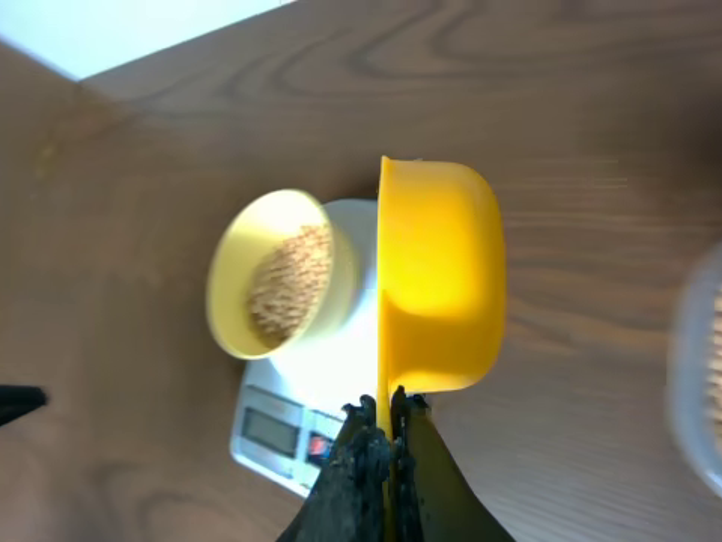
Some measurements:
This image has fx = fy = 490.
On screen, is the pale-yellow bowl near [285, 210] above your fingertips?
yes

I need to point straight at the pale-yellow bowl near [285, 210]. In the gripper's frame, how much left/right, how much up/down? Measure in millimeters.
left: 67 mm, down: 39 mm

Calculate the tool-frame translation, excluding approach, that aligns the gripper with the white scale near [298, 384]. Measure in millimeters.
left: 58 mm, down: 161 mm

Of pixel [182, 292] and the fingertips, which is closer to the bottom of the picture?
the fingertips

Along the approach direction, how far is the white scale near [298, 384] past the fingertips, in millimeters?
226 mm

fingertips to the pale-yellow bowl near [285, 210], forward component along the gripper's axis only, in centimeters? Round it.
27 cm

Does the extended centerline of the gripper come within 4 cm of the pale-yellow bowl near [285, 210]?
no

